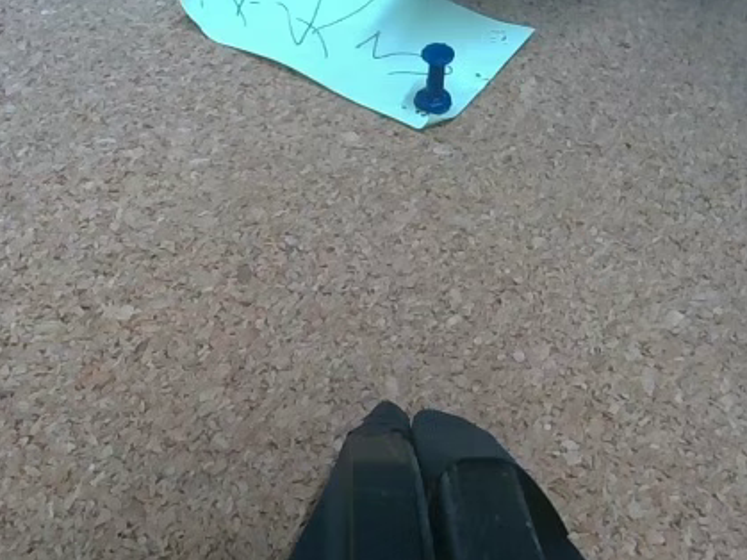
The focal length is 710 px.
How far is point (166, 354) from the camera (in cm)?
11.0
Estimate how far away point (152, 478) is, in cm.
9.9
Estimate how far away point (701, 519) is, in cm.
10.1
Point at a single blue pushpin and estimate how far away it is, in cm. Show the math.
Location: (434, 84)
Edges: (431, 113), (436, 44)
Apparent size = √((436 − 431)² + (113 − 44)²) = 69 px
Physical size ≈ 1.3 cm
Depth = focal length × physical size / apparent size = 710 × 1.3 / 69 = 13.4 cm
